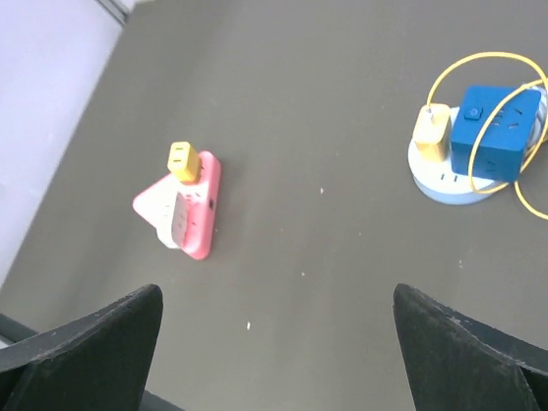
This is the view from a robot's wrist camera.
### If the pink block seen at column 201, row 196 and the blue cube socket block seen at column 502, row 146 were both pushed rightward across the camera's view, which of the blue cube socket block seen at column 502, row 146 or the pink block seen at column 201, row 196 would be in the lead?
the blue cube socket block

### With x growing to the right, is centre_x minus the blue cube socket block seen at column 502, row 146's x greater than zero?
no

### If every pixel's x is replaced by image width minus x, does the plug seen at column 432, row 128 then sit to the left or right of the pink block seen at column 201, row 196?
left

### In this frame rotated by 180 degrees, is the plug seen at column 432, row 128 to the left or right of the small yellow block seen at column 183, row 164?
left

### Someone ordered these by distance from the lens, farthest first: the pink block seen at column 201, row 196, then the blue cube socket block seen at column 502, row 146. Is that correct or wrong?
correct

